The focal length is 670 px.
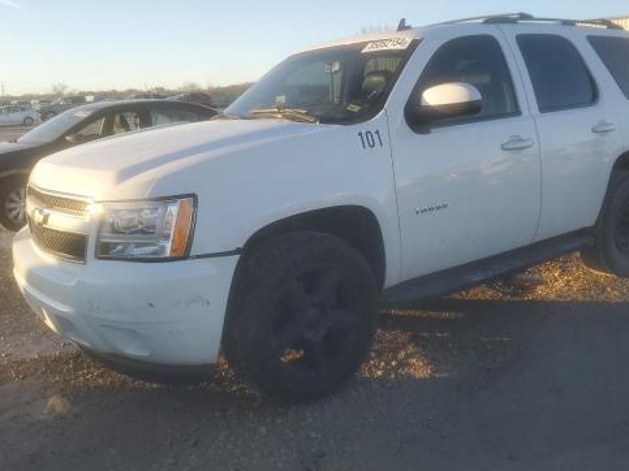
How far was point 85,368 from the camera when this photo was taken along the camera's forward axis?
414 cm

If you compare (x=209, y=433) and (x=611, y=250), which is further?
(x=611, y=250)

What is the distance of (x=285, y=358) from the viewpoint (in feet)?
12.0

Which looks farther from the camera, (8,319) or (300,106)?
(8,319)

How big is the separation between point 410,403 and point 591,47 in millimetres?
3212

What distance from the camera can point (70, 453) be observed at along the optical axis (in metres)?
3.20

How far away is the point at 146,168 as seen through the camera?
313 centimetres

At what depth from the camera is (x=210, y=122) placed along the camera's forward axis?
4.22m

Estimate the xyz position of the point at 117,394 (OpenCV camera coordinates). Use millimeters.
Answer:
(-1082, 879, 3767)

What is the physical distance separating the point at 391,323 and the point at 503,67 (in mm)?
1893

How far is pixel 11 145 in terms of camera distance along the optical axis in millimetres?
8710

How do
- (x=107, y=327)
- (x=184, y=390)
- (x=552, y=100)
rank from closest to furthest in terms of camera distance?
(x=107, y=327)
(x=184, y=390)
(x=552, y=100)

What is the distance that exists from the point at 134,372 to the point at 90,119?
6.31 m

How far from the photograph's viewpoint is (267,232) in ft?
10.6

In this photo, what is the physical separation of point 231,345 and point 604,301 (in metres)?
3.09

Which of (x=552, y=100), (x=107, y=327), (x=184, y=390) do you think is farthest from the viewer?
(x=552, y=100)

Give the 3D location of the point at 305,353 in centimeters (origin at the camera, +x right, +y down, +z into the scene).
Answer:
(-5, 61, 350)

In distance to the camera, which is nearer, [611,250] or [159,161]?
[159,161]

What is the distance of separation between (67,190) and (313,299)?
51.5 inches

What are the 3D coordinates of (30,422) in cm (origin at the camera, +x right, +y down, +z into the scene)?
(-145, 96, 353)

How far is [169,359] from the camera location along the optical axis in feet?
10.1

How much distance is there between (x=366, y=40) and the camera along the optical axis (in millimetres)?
4363

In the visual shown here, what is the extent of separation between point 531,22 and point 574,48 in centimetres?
43
